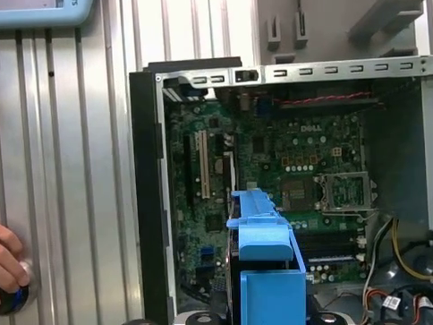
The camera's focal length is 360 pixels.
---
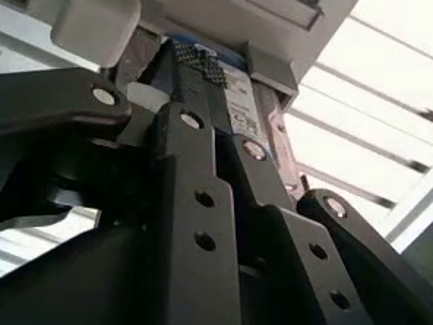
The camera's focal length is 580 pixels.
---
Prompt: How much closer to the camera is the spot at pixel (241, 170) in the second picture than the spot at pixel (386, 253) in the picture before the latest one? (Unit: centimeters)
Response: 33.8 cm

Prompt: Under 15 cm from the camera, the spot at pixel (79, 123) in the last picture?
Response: Yes

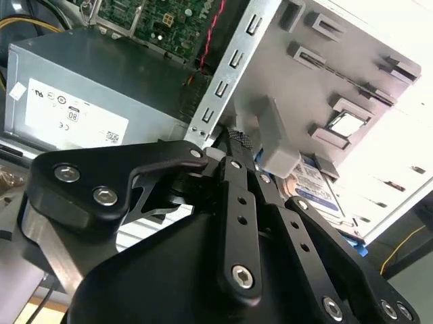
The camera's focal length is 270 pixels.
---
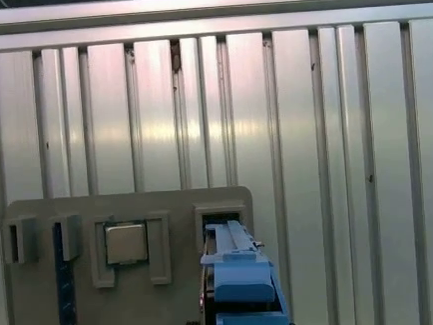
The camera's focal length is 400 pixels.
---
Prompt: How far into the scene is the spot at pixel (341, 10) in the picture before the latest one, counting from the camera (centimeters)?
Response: 30.3 cm

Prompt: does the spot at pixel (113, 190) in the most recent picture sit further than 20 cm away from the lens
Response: Yes

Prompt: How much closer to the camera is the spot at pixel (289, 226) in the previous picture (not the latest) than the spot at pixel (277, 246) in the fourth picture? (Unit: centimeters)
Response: 24.7 cm

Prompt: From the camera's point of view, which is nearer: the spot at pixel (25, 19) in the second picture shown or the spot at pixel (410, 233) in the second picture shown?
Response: The spot at pixel (25, 19) in the second picture shown

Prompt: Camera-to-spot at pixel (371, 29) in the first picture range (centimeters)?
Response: 41.7 cm

